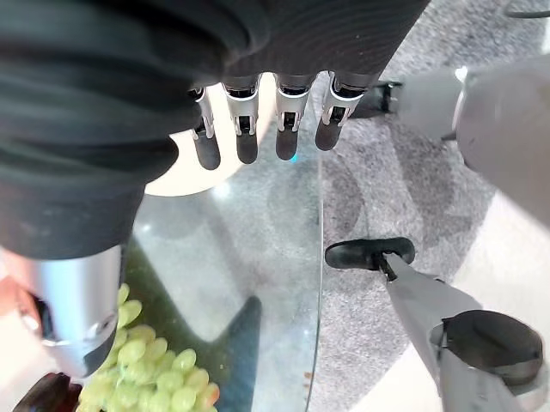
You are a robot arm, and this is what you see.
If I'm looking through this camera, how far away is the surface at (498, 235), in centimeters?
63 cm

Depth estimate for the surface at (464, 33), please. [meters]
0.52 m

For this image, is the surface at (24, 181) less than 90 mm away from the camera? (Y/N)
Y

